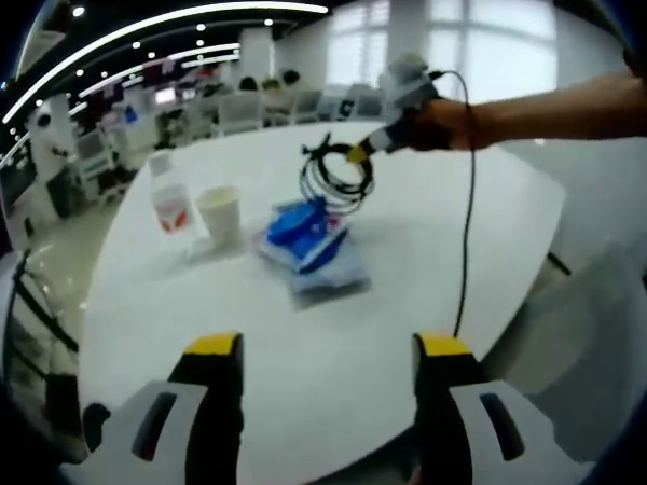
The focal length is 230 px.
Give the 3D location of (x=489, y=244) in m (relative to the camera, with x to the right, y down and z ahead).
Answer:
(0.346, 0.004, 0.390)

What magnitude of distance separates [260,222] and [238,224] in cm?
5.7

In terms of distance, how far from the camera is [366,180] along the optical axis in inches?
13.84

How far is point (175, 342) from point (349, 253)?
0.909 ft

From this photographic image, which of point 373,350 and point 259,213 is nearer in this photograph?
point 373,350

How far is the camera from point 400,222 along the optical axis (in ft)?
1.41

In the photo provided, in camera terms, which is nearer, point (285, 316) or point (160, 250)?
point (285, 316)

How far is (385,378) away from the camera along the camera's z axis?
0.21 m

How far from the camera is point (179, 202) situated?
0.28m

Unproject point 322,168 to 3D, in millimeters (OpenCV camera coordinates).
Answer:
(-1, -111, 334)

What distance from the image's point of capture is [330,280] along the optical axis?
29.0 cm

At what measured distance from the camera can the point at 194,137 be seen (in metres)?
2.43

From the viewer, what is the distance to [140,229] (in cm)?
38.8

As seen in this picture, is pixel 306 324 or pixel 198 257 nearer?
pixel 306 324

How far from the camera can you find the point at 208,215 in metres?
0.31

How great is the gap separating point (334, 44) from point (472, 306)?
191.28 inches

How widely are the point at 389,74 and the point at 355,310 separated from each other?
30.9cm

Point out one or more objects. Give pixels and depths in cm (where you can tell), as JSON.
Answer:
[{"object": "blue packets", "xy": [308, 240], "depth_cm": 33.4}, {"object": "thin cord", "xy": [470, 203]}, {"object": "paper cup", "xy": [220, 211], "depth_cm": 31.3}, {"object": "round white table", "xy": [298, 354], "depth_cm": 23.0}, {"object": "water bottle", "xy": [168, 197]}]
